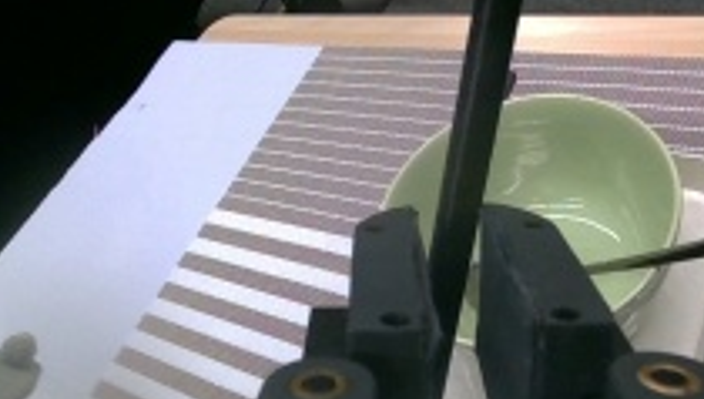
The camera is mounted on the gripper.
Looking through the camera, the green bowl near (548, 182) is about 33 cm away.
Looking through the camera, the metal tray near (688, 303) is about 29 cm away.
Looking through the camera, the spot at (390, 25) is about 52 cm away.
Looking through the camera, the spot at (568, 283) is about 8 cm away.
Looking through the camera, the spot at (115, 135) is about 58 cm away.
